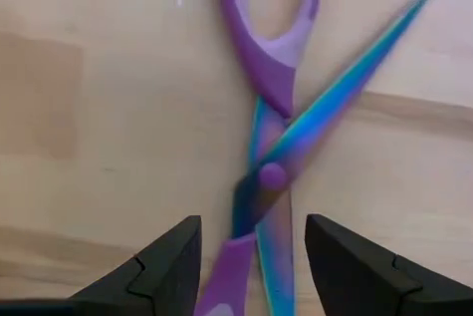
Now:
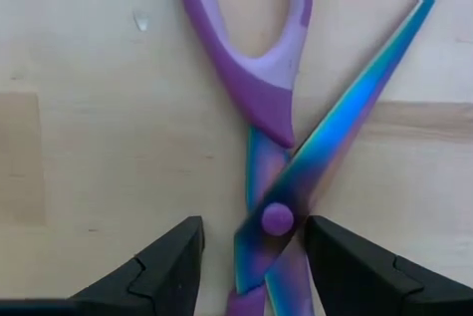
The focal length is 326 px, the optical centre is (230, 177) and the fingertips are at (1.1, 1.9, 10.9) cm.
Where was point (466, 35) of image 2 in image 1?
[444, 45]
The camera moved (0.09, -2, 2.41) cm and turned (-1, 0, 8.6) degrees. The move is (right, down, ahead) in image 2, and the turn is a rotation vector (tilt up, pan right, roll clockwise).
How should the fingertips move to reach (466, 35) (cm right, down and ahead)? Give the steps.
In image 1: (444, 45)
Lens distortion: small
Corrected for the turn = (444, 45) rotated by (1, 0, -8.6) degrees = (423, 7)
Parallax in x = 423 - 466 = -43 px
Pixels from centre = 423 - 230 = 193 px
Depth = (focal length · move right - pixels from centre · move ahead) / parallax = (326 · 0.09 - 193 · 2.41) / (-43) = (29.34 - 465.13) / (-43) = -435.79 / (-43) = 10.1 cm
Right of the camera = (x - centre x) · depth / focal length = (466 - 230) · 10.1 / 326 = 7.3 cm
Down from the camera = (y - centre y) · depth / focal length = (35 - 177) · 10.1 / 326 = -4.4 cm
Offset = (right, down, depth) - fingertips = (7.3, -4.4, 10.1) - (1.1, 1.9, 10.9) = (6.2, -6.3, -0.8) cm
Between the fingers? no
